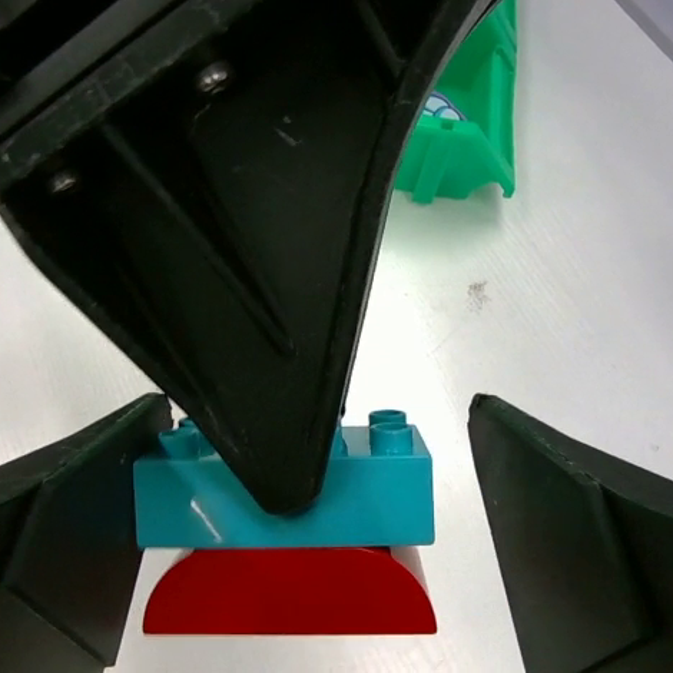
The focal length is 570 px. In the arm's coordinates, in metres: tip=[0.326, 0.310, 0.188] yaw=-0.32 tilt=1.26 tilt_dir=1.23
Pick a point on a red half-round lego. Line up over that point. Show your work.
Red half-round lego: pixel (355, 590)
Where the gripper would land: (317, 406)
Offset right in the image ≈ 0.007 m
Offset up in the image ≈ -0.044 m
Image right, in the arm's axes = (cos(yaw), sin(yaw)) = (cos(-0.32), sin(-0.32)) = (0.949, -0.315)
Image up, in the arm's axes = (-sin(yaw), cos(yaw)) = (0.315, 0.949)
Move = offset right × image right + offset up × image up = 0.007 × (0.949, -0.315) + (-0.044) × (0.315, 0.949) = (-0.007, -0.044) m
New position = tip + move = (0.326, 0.310) + (-0.007, -0.044) = (0.319, 0.266) m
Distance to move = √((-0.007)² + (-0.044)²) = 0.045 m
Lined up already (within 0.02 m)? 0.045 ≥ 0.02, so no
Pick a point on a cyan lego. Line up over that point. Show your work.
Cyan lego: pixel (374, 501)
Where the gripper would land: (317, 406)
Offset right in the image ≈ 0.010 m
Offset up in the image ≈ -0.027 m
Image right, in the arm's axes = (cos(yaw), sin(yaw)) = (cos(-0.32), sin(-0.32)) = (0.949, -0.315)
Image up, in the arm's axes = (-sin(yaw), cos(yaw)) = (0.315, 0.949)
Move = offset right × image right + offset up × image up = 0.010 × (0.949, -0.315) + (-0.027) × (0.315, 0.949) = (0.001, -0.029) m
New position = tip + move = (0.326, 0.310) + (0.001, -0.029) = (0.327, 0.281) m
Distance to move = √(0.001² + (-0.029)²) = 0.029 m
Lined up already (within 0.02 m)? 0.029 ≥ 0.02, so no
